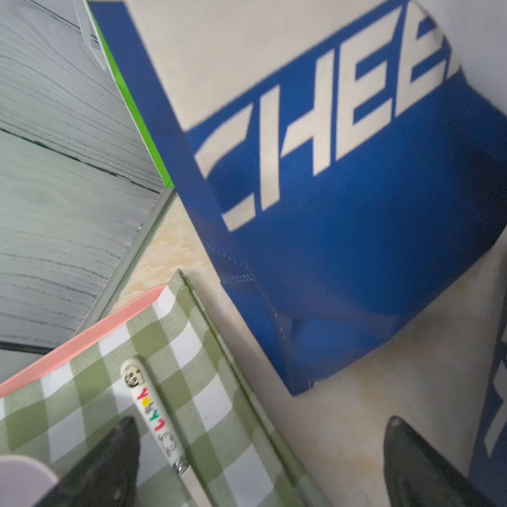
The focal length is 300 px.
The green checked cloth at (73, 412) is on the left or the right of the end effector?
left
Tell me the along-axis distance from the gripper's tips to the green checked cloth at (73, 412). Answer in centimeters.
7.0 cm
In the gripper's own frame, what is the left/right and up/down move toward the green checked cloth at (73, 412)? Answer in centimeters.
11.9 cm left; 8.6 cm down
